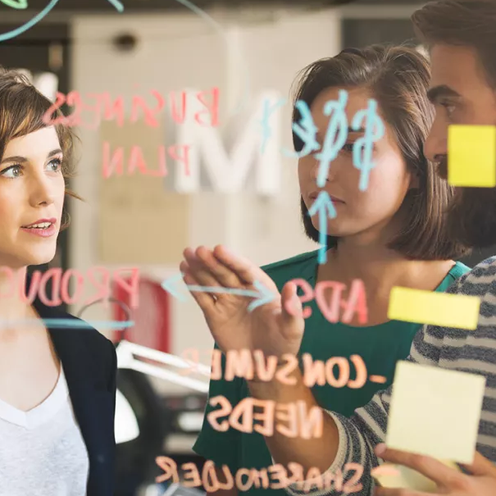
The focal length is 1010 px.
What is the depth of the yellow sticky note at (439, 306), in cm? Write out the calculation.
Endpoints: (388, 302), (479, 314)
True span ≈ 12.1 cm
Apparent span = sqrt((479 - 388)^2 + (314 - 302)^2) = 92 px
Depth = focal length * true span / apparent span = 1010 * 12.1 / 92 = 132.8 cm
